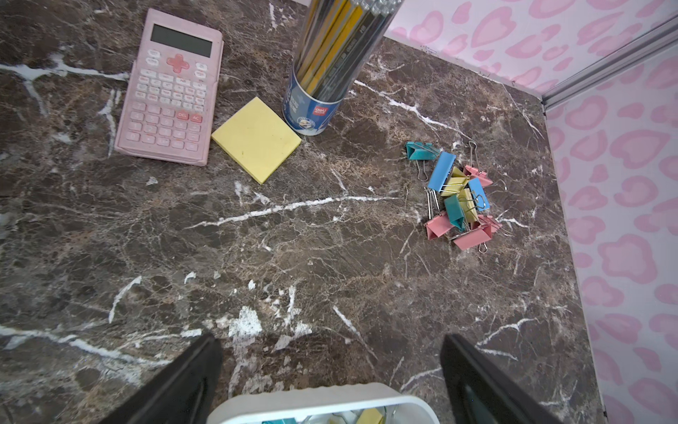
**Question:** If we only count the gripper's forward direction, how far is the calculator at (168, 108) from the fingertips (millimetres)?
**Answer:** 211 millimetres.

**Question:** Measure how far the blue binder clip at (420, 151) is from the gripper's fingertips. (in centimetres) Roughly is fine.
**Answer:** 34 centimetres.

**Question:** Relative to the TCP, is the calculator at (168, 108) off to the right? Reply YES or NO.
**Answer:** NO.

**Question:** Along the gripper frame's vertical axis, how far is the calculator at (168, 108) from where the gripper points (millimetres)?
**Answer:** Up 65 millimetres.

